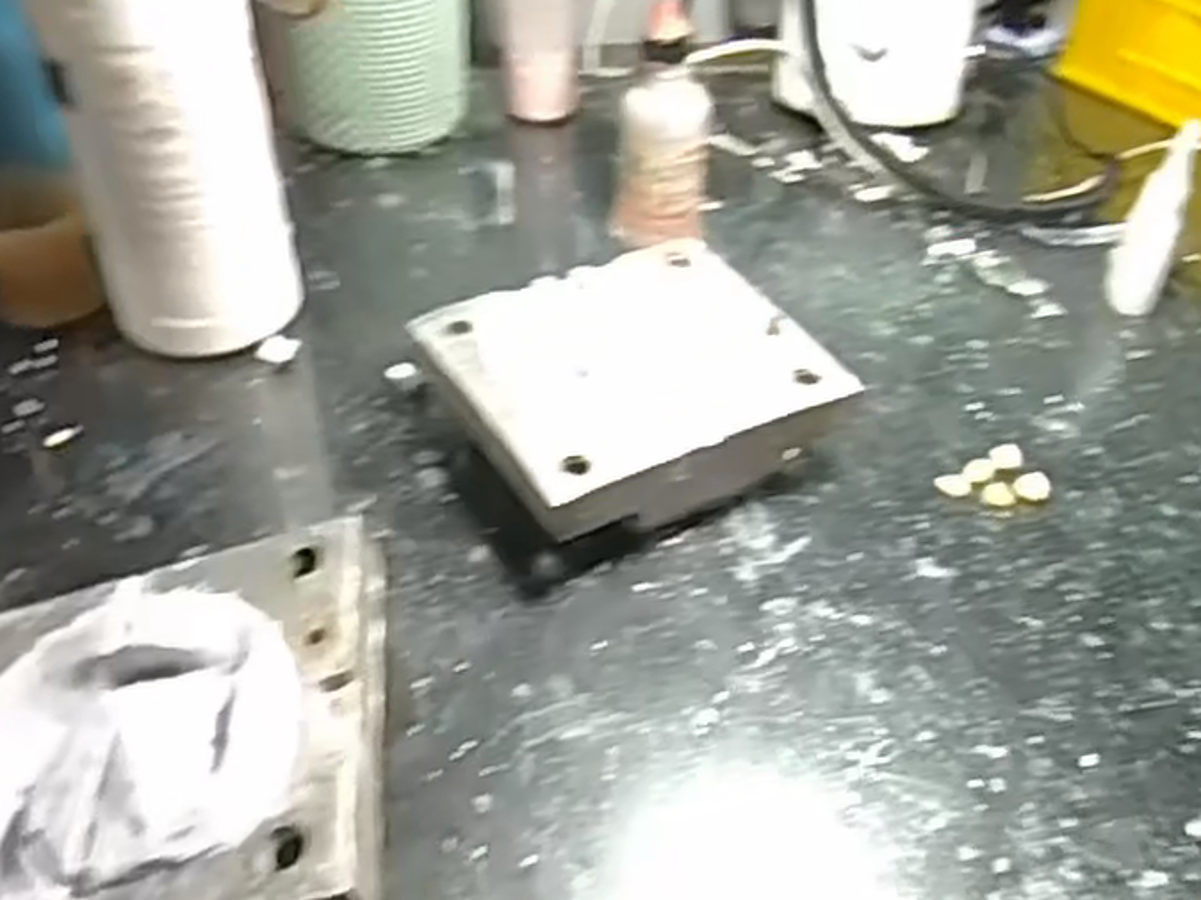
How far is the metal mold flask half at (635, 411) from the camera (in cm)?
46.4
